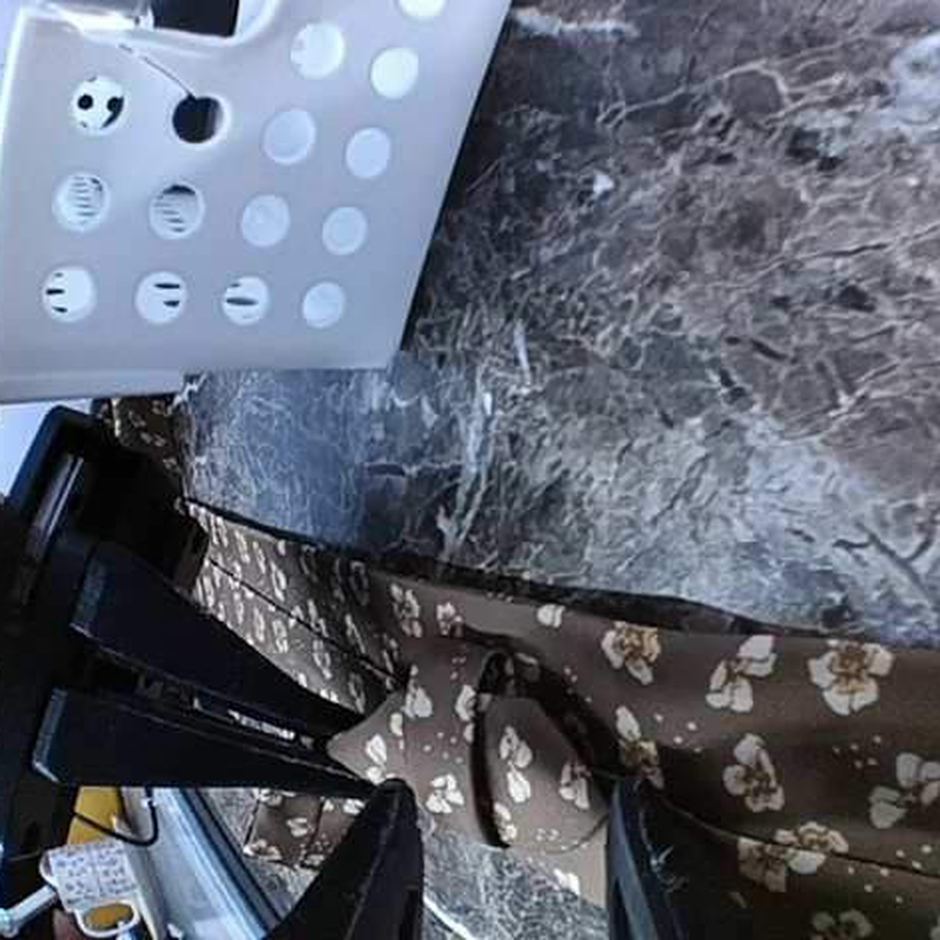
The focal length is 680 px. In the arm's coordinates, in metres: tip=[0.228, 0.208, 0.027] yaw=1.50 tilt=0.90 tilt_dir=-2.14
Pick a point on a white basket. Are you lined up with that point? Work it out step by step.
White basket: pixel (152, 257)
Spot straight below the gripper: (557, 788)
Gap right in the picture ≈ -0.042 m
Gap up in the picture ≈ 0.084 m
Picture right, in the arm's axes = (cos(yaw), sin(yaw)) = (cos(1.50), sin(1.50)) = (0.071, 0.997)
Picture up, in the arm's axes = (-sin(yaw), cos(yaw)) = (-0.997, 0.071)
Move = gap right × picture right + gap up × picture up = -0.042 × (0.071, 0.997) + 0.084 × (-0.997, 0.071) = (-0.087, -0.036) m
New position = tip + move = (0.228, 0.208) + (-0.087, -0.036) = (0.141, 0.172) m
Distance to move = √((-0.087)² + (-0.036)²) = 0.094 m
Lined up (within 0.02 m)? 0.094 ≥ 0.02, so no
